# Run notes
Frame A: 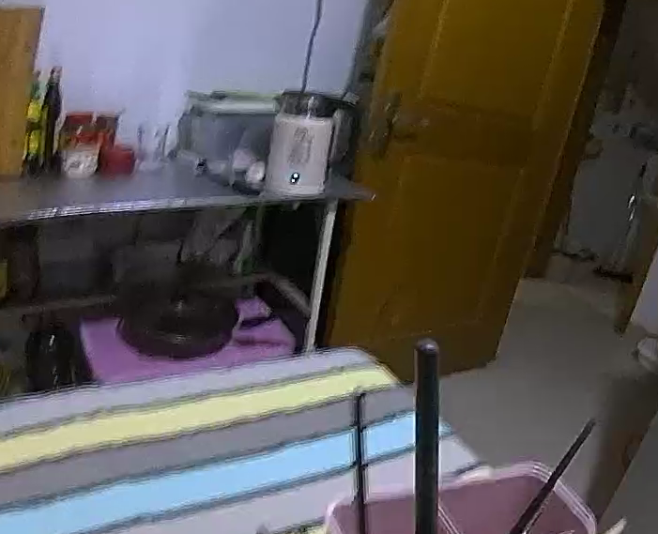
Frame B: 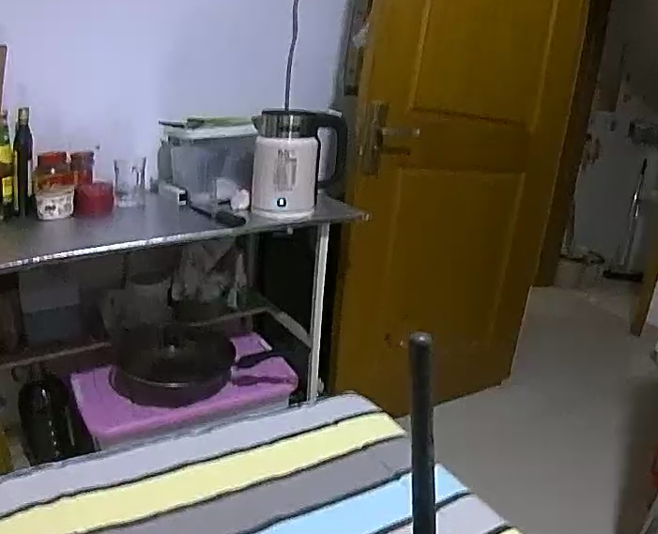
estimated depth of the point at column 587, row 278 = 344 cm
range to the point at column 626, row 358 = 247 cm
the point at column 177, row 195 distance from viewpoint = 143 cm
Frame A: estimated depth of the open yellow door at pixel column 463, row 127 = 167 cm
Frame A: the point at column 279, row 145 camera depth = 134 cm
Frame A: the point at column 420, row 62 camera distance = 150 cm
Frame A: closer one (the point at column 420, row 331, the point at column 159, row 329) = The point at column 159, row 329
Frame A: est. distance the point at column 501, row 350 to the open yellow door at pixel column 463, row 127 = 112 cm
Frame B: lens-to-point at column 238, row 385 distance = 134 cm
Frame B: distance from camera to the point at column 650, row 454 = 171 cm
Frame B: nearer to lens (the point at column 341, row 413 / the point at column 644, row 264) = The point at column 341, row 413
